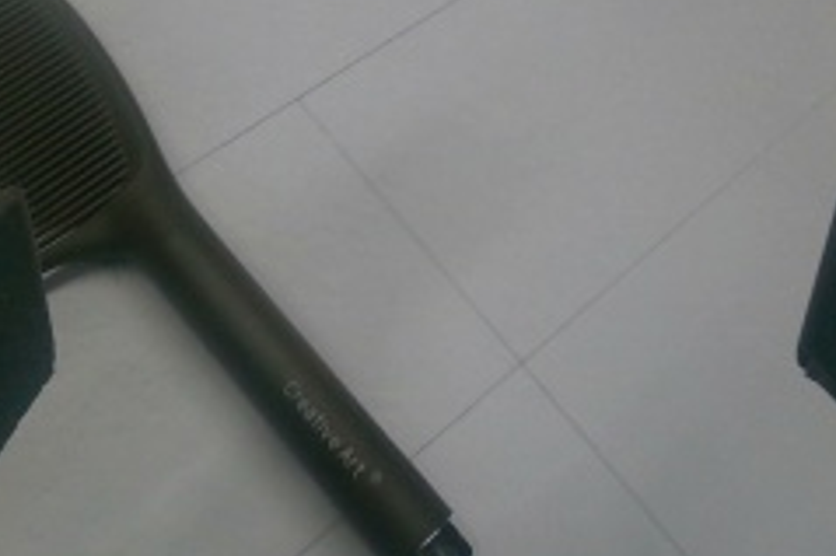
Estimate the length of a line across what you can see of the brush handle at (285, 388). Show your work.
Actual span ≈ 1.6 cm
Edge pixels: (263, 407), (320, 361)
Span in pixels = √((320 − 263)² + (407 − 361)²) = 73 px
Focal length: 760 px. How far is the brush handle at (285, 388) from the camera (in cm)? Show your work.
Distance from the camera = focal length × actual span ÷ span in pixels = 760 × 1.6 ÷ 73 = 16.7 cm
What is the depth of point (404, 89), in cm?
21.2
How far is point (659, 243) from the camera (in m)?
0.208
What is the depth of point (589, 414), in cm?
19.1
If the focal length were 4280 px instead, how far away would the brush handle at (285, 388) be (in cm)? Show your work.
Distance from the camera = focal length × actual span ÷ span in pixels = 4280 × 1.6 ÷ 73 = 93.8 cm
